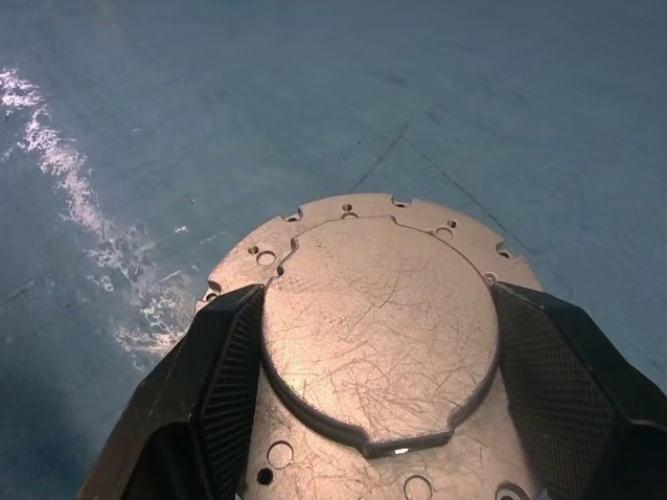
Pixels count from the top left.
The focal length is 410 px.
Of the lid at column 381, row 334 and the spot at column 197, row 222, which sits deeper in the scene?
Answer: the spot at column 197, row 222
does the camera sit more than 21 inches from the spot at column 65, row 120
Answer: no
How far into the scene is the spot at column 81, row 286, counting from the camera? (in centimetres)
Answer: 15.1 centimetres
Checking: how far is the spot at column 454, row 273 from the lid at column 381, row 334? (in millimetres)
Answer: 25 millimetres
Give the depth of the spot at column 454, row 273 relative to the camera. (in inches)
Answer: 4.0 inches
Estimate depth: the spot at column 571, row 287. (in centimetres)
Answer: 15.1 centimetres
